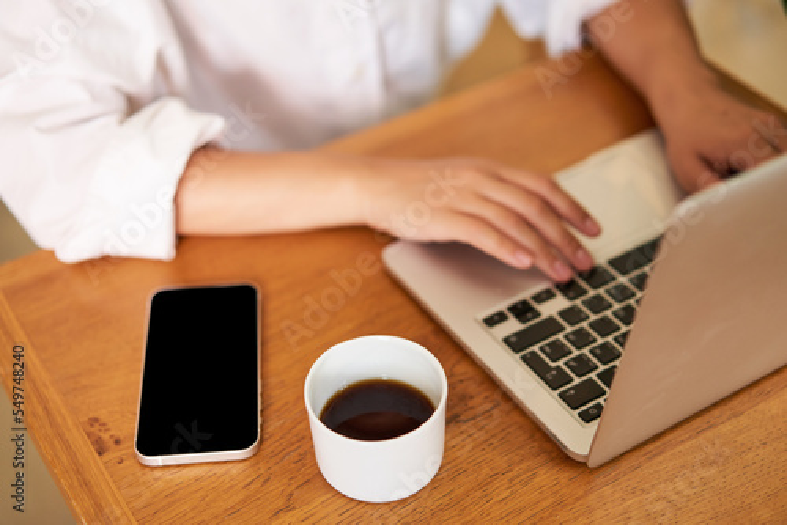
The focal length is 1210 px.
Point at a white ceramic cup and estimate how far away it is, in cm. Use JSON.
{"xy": [386, 455], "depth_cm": 66.3}
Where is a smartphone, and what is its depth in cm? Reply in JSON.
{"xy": [200, 376], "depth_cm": 75.2}
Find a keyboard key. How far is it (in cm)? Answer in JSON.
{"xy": [534, 334], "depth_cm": 76.3}
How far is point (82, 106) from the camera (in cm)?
82.9
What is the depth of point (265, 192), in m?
0.857
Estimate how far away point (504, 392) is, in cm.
74.8
